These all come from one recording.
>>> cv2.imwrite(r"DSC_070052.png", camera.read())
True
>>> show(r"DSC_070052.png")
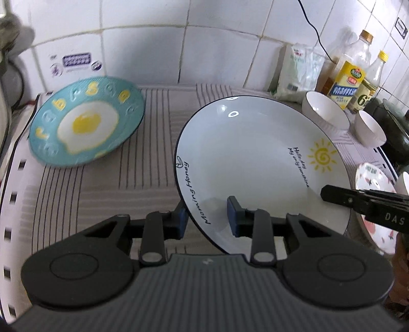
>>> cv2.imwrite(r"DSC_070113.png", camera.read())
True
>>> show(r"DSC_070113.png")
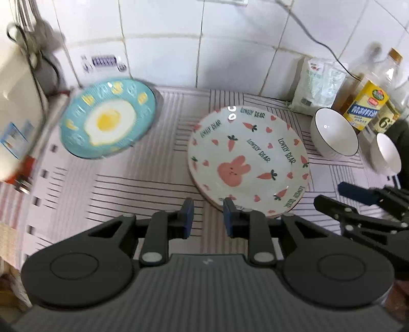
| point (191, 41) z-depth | 0.317 metres. |
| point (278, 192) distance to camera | 0.282 metres. |
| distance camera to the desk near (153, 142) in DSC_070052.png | 0.271 metres. |
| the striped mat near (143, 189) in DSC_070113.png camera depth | 0.280 metres. |
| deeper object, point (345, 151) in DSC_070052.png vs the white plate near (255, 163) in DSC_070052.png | Point (345, 151) in DSC_070052.png. |
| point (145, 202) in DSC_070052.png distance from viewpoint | 0.216 metres. |
